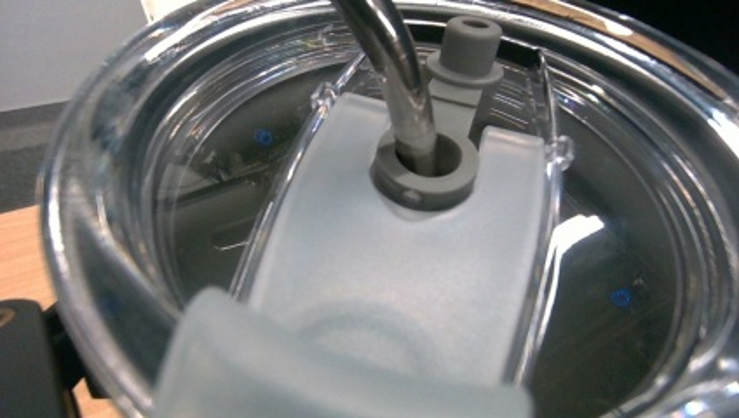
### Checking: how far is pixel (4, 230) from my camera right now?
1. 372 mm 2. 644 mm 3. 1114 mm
1. 372 mm

